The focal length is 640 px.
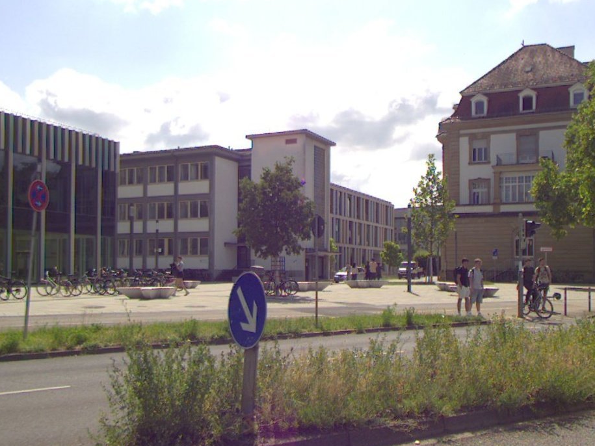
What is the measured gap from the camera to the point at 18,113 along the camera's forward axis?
39.7m

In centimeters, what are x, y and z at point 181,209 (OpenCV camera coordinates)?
(-1057, -111, 5856)

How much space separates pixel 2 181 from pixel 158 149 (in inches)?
790

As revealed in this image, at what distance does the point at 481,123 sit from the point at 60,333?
55863mm

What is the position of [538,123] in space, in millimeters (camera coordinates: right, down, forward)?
(22353, -8814, 59771)

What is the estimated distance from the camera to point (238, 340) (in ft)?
17.4

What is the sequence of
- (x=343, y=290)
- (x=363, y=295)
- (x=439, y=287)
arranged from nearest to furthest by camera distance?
(x=363, y=295) < (x=343, y=290) < (x=439, y=287)

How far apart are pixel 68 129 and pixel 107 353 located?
35.4 meters

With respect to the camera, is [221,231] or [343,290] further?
[221,231]

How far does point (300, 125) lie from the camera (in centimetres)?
5659

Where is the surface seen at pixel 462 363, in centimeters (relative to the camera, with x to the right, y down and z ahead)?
(167, 137, 644)

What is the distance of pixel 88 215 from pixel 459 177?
35383 millimetres

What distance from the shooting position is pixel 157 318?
49.3 feet

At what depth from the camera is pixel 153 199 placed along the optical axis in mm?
58655

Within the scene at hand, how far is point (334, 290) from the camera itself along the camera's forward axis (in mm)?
28392

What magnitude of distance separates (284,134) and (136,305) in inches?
1544

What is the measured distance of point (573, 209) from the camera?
150ft

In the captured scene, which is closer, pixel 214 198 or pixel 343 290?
pixel 343 290

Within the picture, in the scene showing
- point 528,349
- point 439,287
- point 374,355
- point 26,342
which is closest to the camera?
point 374,355

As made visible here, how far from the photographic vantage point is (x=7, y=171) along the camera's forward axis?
127 ft

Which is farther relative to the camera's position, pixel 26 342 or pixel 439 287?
pixel 439 287

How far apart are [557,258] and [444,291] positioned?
30.8 m

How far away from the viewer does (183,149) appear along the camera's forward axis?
57.6 m
